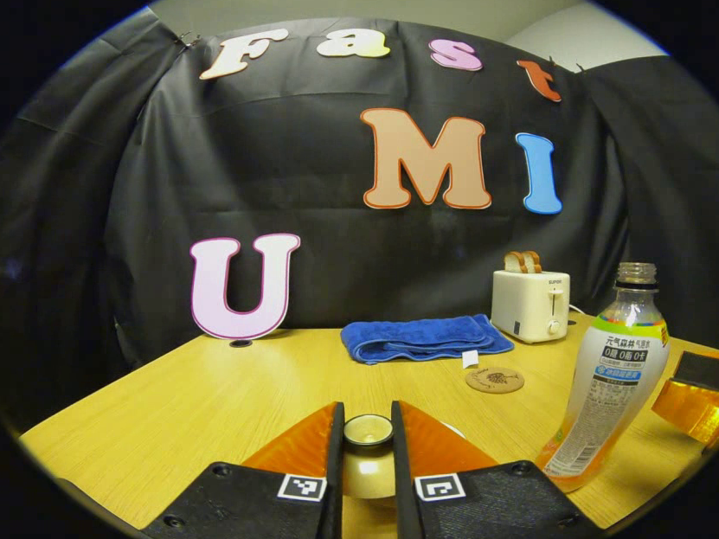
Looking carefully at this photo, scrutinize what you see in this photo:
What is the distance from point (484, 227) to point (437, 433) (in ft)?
2.174

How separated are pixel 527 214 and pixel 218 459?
0.865m

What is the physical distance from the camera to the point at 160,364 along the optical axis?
15.58 inches

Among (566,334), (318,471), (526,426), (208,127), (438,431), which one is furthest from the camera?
(208,127)

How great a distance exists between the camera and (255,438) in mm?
221

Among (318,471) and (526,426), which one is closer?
(318,471)

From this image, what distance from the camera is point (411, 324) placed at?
0.596 m

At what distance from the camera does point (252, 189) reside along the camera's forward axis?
0.650 meters

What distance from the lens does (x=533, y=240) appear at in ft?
2.184

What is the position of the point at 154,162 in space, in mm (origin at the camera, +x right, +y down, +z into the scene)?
(-585, -359, 575)

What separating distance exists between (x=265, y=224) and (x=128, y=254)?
39.6 cm

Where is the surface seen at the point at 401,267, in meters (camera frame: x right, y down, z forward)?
(0.104, -0.005, 0.677)

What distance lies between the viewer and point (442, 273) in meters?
0.687

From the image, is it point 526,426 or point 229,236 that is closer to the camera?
point 526,426

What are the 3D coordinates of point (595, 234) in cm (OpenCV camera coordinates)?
(76.4, -14.7, 65.3)

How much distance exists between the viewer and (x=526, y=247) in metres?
0.667

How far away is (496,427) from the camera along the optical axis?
218 mm

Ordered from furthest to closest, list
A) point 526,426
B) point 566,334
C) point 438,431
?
point 566,334 → point 526,426 → point 438,431

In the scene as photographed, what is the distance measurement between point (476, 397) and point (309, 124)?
77.5 centimetres

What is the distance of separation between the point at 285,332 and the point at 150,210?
53.2cm

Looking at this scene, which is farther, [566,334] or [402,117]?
[402,117]

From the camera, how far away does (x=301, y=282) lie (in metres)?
0.676

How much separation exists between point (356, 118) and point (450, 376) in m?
0.720
